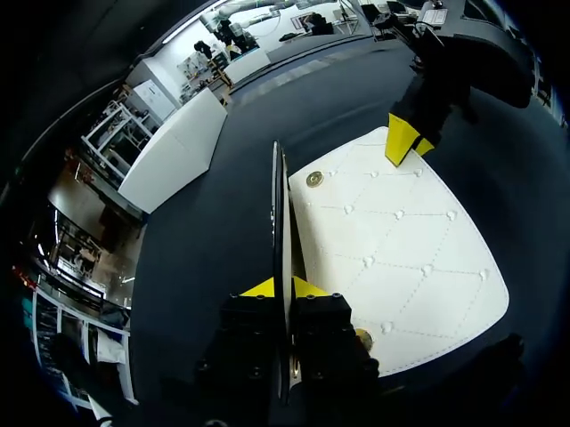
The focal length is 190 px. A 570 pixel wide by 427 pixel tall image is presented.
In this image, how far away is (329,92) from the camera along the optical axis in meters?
0.396

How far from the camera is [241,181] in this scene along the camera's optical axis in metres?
0.341

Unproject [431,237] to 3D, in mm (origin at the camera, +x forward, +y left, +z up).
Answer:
(103, -104, -18)

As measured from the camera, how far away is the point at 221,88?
13.166ft

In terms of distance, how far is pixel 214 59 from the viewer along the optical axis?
10.493 ft

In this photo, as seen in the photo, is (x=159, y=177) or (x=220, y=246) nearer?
(x=220, y=246)

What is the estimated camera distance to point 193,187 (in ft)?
1.434

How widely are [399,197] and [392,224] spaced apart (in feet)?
0.081

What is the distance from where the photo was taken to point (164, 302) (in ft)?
0.897

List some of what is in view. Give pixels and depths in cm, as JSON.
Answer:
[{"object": "snap stud", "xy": [314, 179], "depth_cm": 19.5}]

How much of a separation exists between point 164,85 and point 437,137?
530.8 centimetres

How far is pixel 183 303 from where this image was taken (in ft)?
0.821

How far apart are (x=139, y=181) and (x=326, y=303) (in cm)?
57.0

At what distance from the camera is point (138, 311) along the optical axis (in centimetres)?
29.9

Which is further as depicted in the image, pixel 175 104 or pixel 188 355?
pixel 175 104

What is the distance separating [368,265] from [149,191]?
1.894 feet

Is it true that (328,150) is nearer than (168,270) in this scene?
Yes

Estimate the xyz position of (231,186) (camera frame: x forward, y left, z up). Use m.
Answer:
(0.350, 0.103, 0.049)
